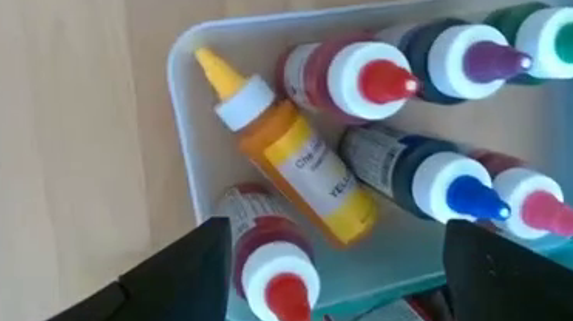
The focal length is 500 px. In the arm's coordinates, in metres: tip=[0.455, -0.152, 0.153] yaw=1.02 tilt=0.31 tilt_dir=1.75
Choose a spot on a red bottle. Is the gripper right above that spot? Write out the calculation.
Red bottle: pixel (275, 275)
Where the gripper would land: (252, 153)
Gap right in the picture ≈ -0.001 m
Gap up in the picture ≈ -0.036 m
Picture right, in the arm's axes = (cos(yaw), sin(yaw)) = (cos(1.02), sin(1.02)) = (0.523, 0.852)
Picture up, in the arm's axes = (-sin(yaw), cos(yaw)) = (-0.852, 0.523)
Move = gap right × picture right + gap up × picture up = -0.001 × (0.523, 0.852) + (-0.036) × (-0.852, 0.523) = (0.030, -0.020) m
Target = tip + move = (0.455, -0.152) + (0.030, -0.020) = (0.485, -0.172) m
Distance to move = √(0.030² + (-0.020)²) = 0.036 m
Lined up (within 0.02 m)? 0.036 ≥ 0.02, so no
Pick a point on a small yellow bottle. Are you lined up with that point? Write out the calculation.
Small yellow bottle: pixel (283, 144)
Where the gripper would land: (252, 153)
Gap right in the picture ≈ 0.014 m
Gap up in the picture ≈ 0.004 m
Picture right, in the arm's axes = (cos(yaw), sin(yaw)) = (cos(1.02), sin(1.02)) = (0.523, 0.852)
Picture up, in the arm's axes = (-sin(yaw), cos(yaw)) = (-0.852, 0.523)
Move = gap right × picture right + gap up × picture up = 0.014 × (0.523, 0.852) + 0.004 × (-0.852, 0.523) = (0.004, 0.014) m
Target = tip + move = (0.455, -0.152) + (0.004, 0.014) = (0.459, -0.138) m
Distance to move = √(0.004² + 0.014²) = 0.015 m
Lined up (within 0.02 m)? 0.015 < 0.02, so yes
